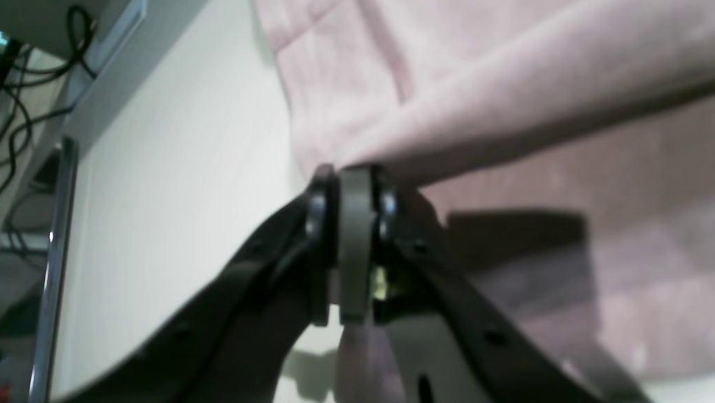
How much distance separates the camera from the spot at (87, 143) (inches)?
Roughly 16.2 in.
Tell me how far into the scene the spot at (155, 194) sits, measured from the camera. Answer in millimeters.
Its depth is about 279 mm.
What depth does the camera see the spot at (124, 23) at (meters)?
Around 0.420 m.
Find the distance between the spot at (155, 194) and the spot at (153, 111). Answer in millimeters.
The distance is about 83 mm.
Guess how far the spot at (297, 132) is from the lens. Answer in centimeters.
Close to 18.5 cm.
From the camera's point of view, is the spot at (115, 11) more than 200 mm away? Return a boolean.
true
